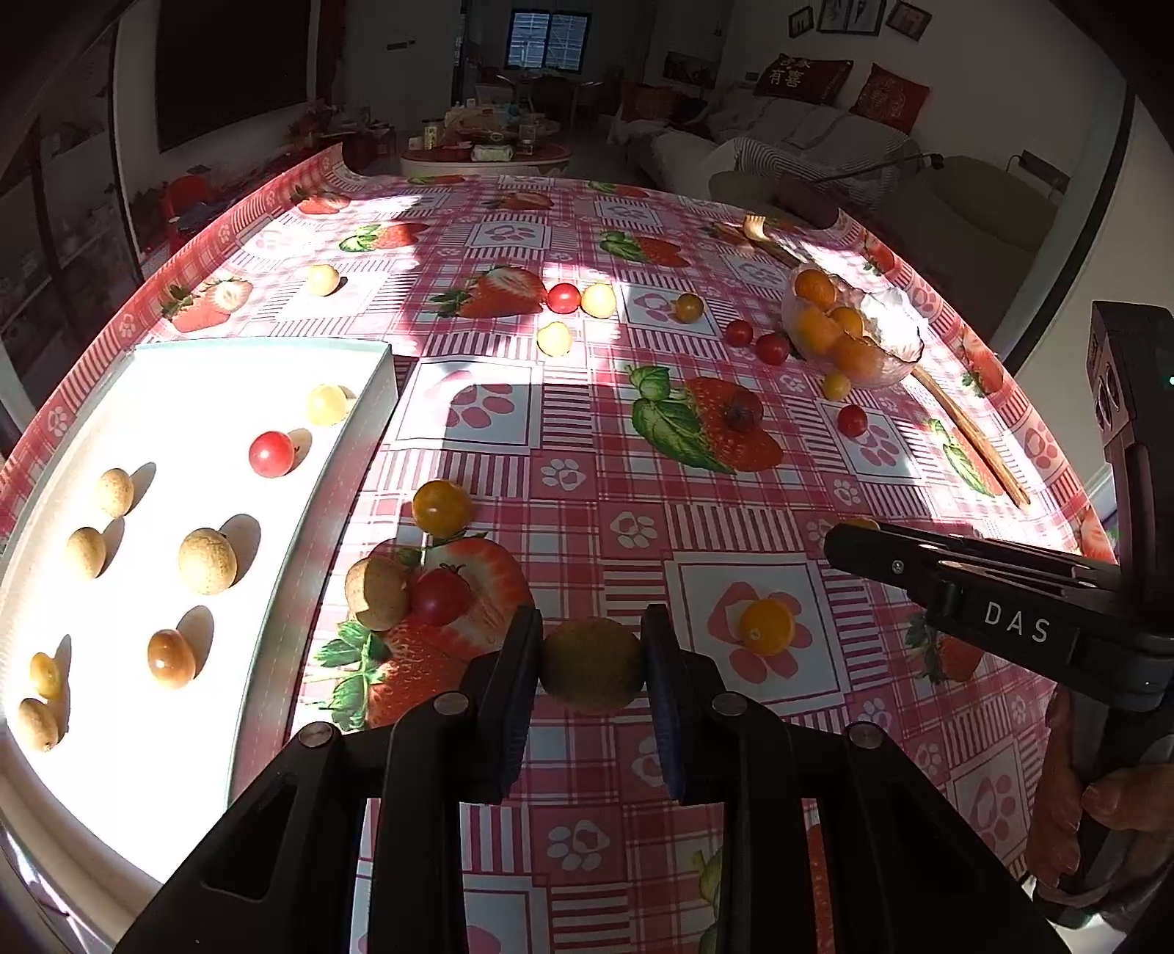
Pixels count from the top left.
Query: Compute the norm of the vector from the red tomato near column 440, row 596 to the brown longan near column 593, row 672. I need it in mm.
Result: ~65 mm
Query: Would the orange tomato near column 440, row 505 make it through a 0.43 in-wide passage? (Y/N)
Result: N
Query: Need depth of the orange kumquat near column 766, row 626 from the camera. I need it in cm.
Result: About 15.8 cm from the camera.
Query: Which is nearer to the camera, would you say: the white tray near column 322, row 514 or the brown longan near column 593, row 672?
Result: Pretty sure it's the brown longan.
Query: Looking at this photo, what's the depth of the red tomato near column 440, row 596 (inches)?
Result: Approximately 5.6 in.
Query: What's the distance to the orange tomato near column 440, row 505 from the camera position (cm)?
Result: Around 16.2 cm.
